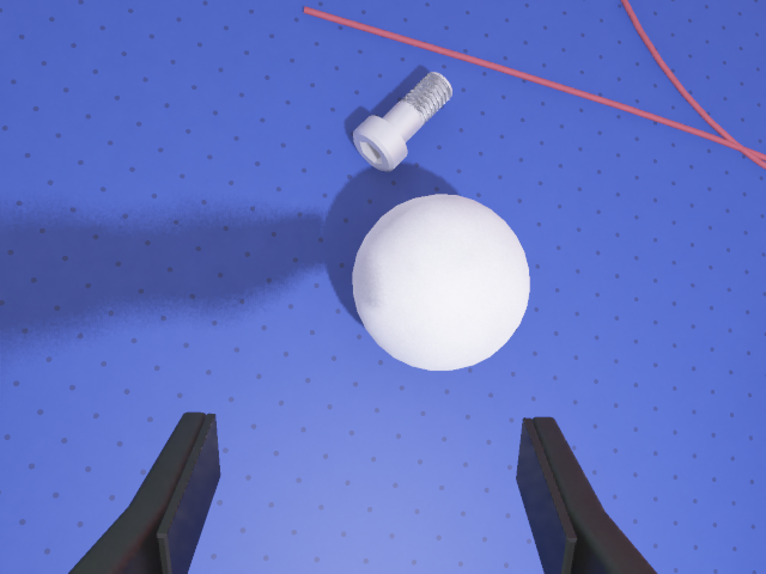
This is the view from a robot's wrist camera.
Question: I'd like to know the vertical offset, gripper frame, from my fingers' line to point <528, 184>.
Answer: According to the wrist camera, point <528, 184> sits relative to the claw's center line at 1.2 centimeters up.

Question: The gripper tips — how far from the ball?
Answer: The ball is located 10.2 centimeters from the end effector's fingertips.

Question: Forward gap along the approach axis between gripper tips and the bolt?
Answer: Projected onto the approach axis, the distance from the fingertips to the bolt comes to 18.3 centimeters.

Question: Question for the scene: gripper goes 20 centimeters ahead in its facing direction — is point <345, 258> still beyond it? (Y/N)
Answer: N

